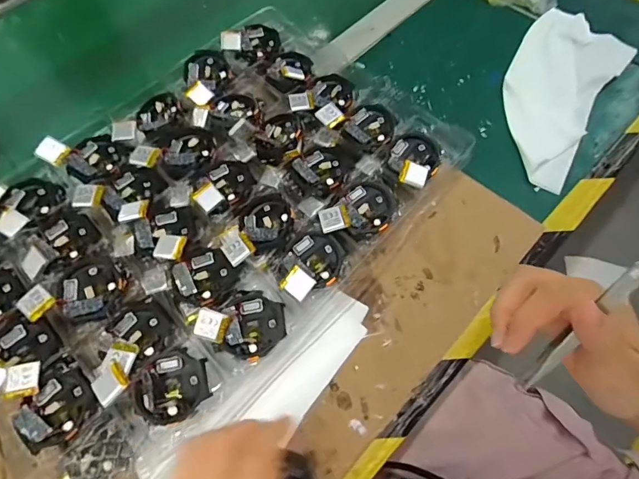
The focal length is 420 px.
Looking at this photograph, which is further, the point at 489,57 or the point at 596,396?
the point at 489,57

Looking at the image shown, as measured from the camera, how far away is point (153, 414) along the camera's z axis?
1.030 ft

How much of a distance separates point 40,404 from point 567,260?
120.3cm

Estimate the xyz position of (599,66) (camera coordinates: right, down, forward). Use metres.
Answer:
(0.304, -0.188, 0.429)

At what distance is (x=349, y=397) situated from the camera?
0.338 meters

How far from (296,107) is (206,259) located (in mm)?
169

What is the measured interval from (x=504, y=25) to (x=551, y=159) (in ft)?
0.646

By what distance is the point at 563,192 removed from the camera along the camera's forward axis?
1.280 ft

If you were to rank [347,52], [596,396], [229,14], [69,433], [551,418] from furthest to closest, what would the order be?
[229,14], [347,52], [551,418], [69,433], [596,396]

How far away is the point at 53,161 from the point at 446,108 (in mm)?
396

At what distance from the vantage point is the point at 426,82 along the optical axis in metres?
0.462

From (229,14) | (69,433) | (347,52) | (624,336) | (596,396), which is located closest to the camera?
(624,336)

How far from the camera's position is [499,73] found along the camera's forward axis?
44.7 centimetres

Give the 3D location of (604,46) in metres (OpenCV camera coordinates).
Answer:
(0.320, -0.216, 0.442)

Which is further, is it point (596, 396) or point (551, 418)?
point (551, 418)

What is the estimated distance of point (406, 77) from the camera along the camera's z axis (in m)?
0.470

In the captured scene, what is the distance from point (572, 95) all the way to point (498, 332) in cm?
29.9

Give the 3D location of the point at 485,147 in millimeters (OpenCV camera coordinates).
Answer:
(171, -95, 419)

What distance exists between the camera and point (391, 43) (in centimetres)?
49.3

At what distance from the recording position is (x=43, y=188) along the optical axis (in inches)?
16.19

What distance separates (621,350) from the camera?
0.232 meters

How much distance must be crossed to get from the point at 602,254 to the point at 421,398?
1.233 metres

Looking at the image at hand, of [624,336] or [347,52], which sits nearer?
[624,336]
